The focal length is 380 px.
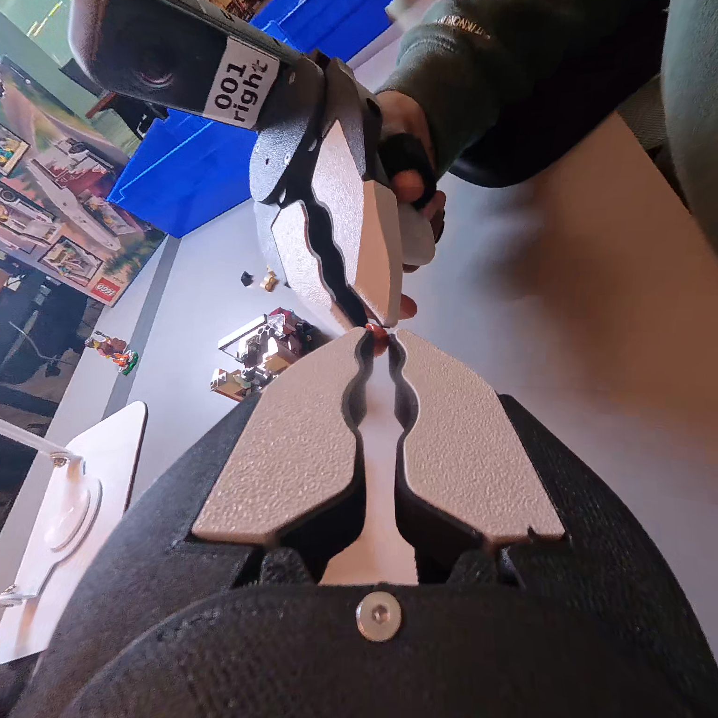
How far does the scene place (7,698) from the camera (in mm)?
343

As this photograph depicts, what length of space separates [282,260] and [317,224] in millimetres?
26

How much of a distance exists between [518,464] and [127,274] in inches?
29.23

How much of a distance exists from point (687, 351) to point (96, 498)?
50.2cm

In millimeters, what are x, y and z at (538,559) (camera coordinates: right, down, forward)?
(29, 32, 59)

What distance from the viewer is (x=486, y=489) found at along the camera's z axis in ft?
0.230

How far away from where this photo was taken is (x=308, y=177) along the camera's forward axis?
192 mm

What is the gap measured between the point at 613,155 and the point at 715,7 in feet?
0.327

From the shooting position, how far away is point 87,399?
54.2cm

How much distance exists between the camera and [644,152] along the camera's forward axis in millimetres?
236

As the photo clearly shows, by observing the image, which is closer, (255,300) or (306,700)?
(306,700)

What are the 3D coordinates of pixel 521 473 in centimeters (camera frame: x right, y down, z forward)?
(3.3, 2.3, 7.3)

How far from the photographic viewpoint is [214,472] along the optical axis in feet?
0.250

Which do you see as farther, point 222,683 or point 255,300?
point 255,300

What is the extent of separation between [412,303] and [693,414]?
0.147 meters

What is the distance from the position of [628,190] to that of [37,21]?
6.215m

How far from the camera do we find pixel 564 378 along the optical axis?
0.664 feet

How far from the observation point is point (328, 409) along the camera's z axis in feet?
0.298

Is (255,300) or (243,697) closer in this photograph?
(243,697)

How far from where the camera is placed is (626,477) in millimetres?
167

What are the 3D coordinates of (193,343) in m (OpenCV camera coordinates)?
(-0.190, -0.018, 0.452)
